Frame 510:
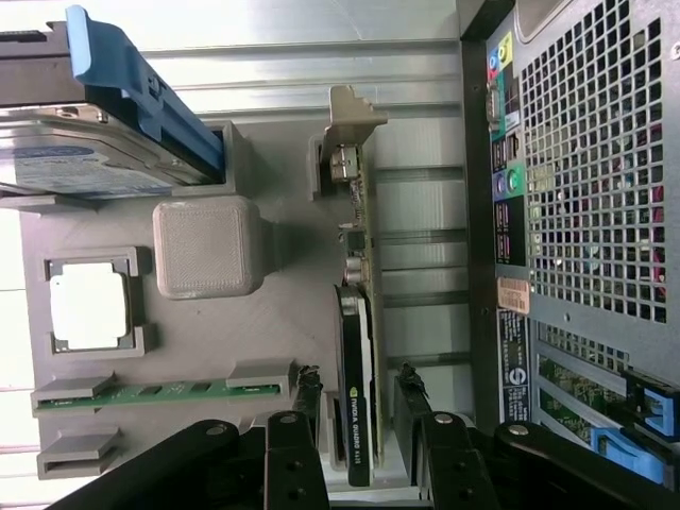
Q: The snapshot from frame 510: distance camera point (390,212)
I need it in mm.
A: 267 millimetres.
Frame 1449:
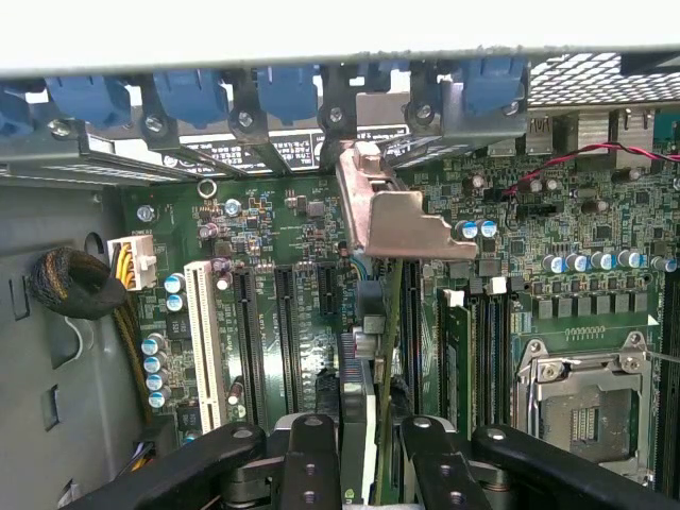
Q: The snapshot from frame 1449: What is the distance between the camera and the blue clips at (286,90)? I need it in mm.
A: 83 millimetres.
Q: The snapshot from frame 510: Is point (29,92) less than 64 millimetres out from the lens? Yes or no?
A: No.
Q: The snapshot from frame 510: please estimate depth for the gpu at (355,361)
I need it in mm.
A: 186 millimetres.
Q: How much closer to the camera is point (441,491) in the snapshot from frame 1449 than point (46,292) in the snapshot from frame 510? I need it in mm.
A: 176 millimetres.
